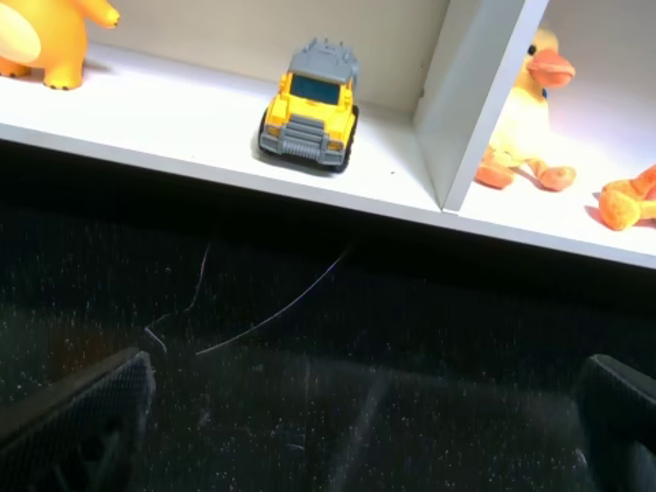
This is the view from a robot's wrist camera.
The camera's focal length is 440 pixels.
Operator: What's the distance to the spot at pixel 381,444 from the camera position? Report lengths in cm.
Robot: 25 cm
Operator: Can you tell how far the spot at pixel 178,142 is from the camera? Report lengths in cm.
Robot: 30 cm
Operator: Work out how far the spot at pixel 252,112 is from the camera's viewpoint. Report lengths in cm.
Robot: 37 cm
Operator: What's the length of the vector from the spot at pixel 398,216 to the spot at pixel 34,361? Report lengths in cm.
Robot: 24 cm
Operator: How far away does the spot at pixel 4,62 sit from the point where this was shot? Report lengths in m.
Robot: 0.32 m
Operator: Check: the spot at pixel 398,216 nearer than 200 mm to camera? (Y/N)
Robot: N
